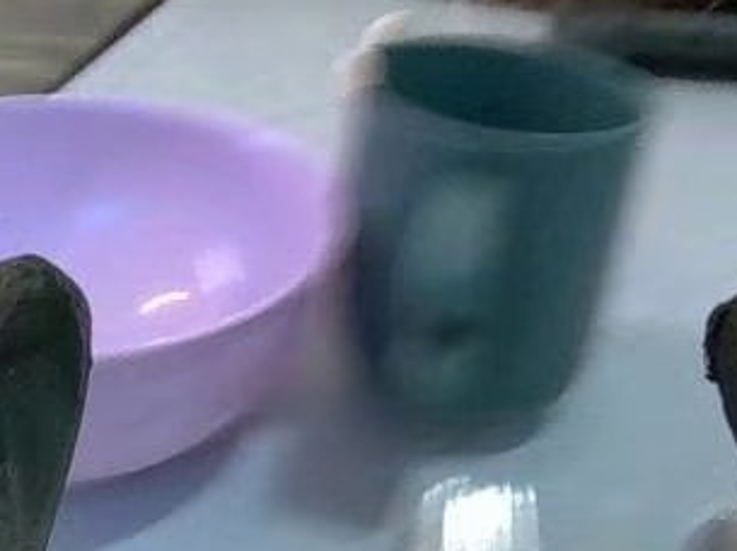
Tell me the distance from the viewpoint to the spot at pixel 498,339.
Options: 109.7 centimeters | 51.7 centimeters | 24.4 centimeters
24.4 centimeters
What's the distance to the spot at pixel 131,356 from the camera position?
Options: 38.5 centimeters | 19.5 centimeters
19.5 centimeters
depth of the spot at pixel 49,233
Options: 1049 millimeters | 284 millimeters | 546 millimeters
284 millimeters
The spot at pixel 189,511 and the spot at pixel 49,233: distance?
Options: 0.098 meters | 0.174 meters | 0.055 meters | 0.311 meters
0.098 meters
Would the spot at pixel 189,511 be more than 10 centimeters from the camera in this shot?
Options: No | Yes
Yes
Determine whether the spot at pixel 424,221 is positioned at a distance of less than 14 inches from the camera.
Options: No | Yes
Yes
